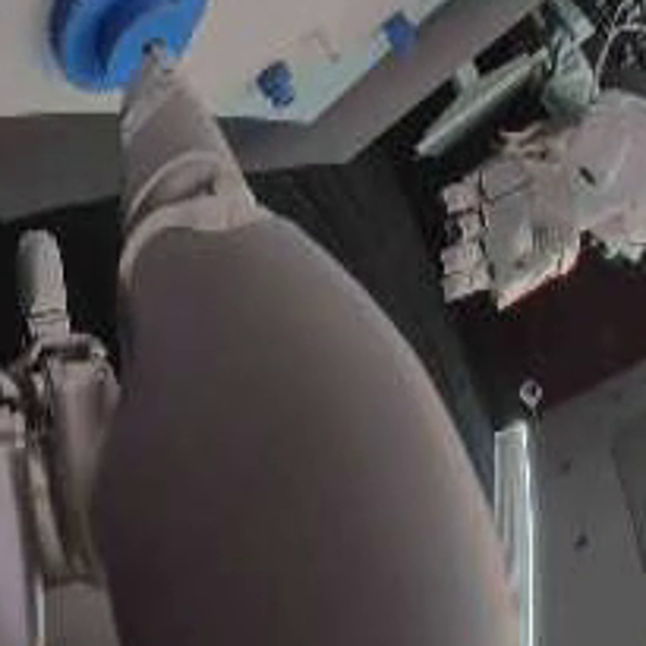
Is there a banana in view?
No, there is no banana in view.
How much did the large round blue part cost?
Can't tell from the photo.
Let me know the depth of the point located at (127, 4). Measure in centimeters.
10.7
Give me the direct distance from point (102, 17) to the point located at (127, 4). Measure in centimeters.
0.9
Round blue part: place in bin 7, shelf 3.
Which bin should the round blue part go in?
The round blue part should go in bin 7.
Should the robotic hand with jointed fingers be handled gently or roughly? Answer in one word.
Gently
